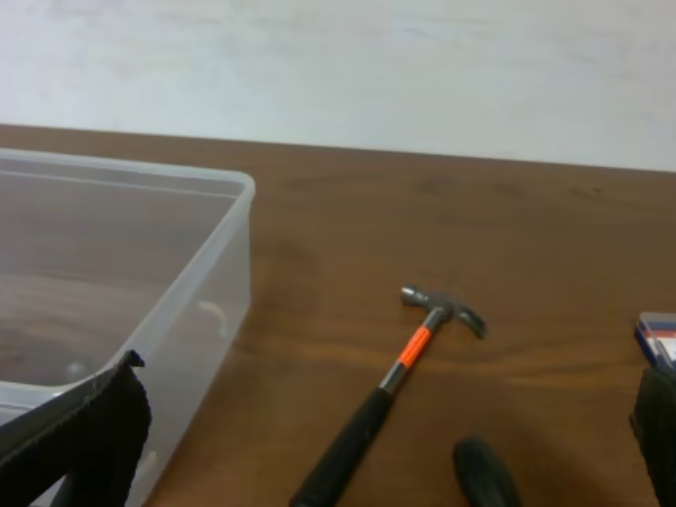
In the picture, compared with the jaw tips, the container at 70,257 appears higher.
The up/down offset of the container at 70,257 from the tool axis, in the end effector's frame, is 4 inches down.
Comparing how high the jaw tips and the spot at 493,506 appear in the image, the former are higher.
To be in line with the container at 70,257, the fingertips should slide 9 inches to the left.
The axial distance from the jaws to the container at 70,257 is 10 inches.
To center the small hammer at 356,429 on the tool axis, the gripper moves 1 inch to the left and 6 inches down.
